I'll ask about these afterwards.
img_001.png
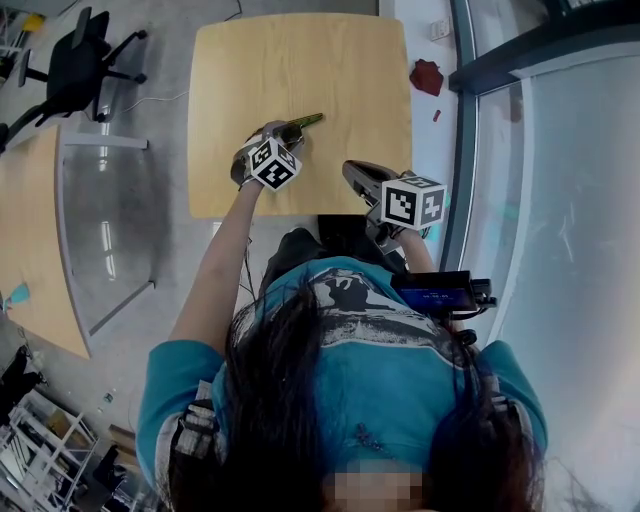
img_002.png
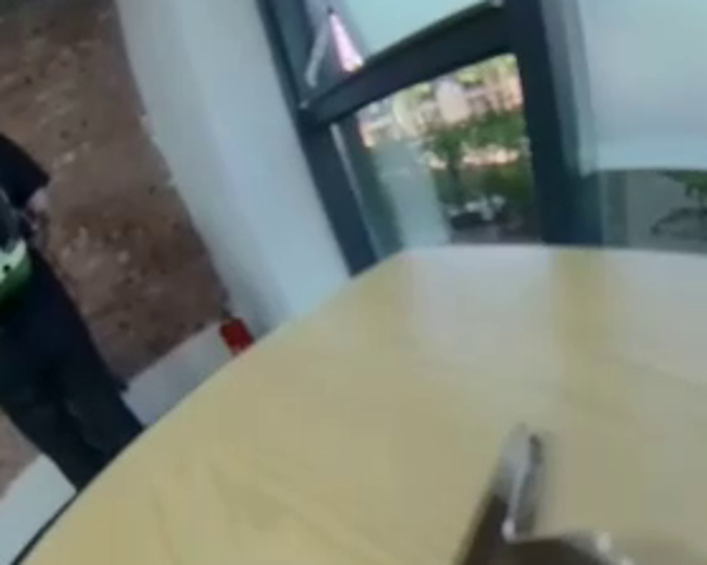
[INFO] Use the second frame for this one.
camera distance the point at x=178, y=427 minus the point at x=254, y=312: -179.9 cm
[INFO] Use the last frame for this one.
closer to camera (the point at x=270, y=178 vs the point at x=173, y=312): the point at x=270, y=178
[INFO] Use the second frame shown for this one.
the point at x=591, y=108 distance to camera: 65.7 cm
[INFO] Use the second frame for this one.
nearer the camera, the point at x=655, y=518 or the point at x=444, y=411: the point at x=655, y=518
